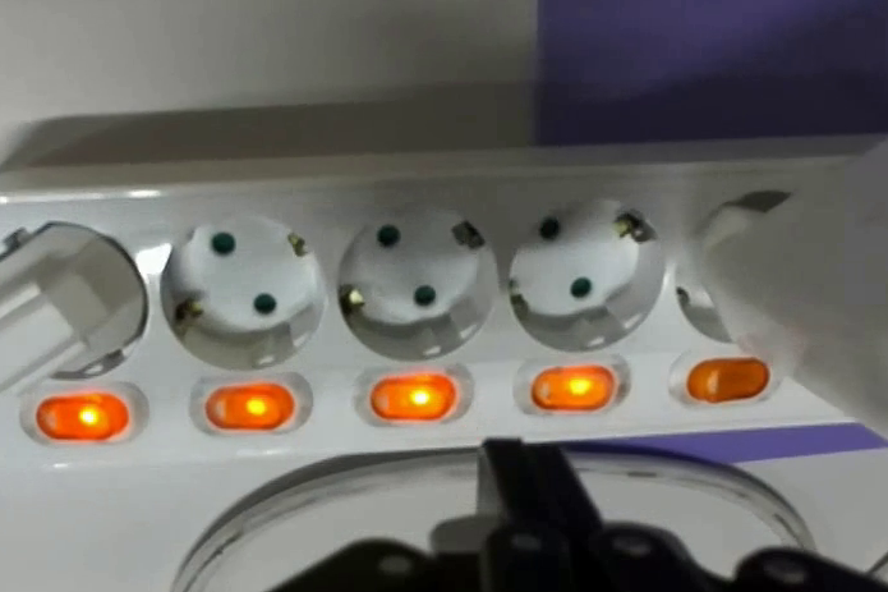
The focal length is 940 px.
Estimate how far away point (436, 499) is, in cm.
29.6
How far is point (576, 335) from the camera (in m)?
0.240
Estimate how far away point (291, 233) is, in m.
0.221
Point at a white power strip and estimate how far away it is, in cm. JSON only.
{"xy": [368, 212], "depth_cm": 21.9}
